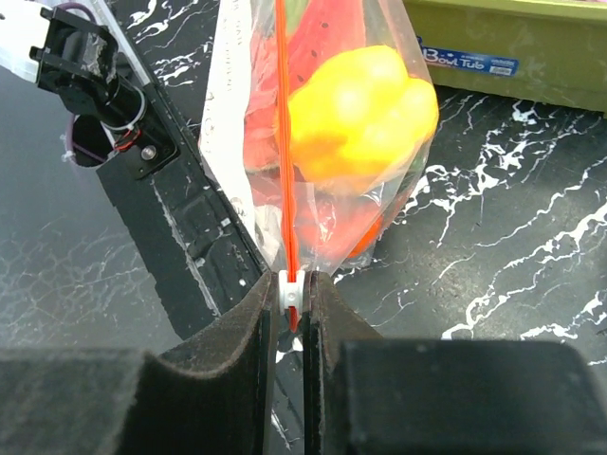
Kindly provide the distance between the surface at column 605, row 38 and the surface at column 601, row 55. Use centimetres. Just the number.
2.2

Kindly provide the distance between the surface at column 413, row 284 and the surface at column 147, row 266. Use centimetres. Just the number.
31.0

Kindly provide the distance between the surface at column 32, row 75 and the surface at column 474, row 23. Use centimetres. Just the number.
41.9

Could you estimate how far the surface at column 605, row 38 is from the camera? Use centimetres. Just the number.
29.6

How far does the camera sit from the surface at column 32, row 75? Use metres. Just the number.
0.417

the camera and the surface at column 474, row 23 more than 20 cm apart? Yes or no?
yes

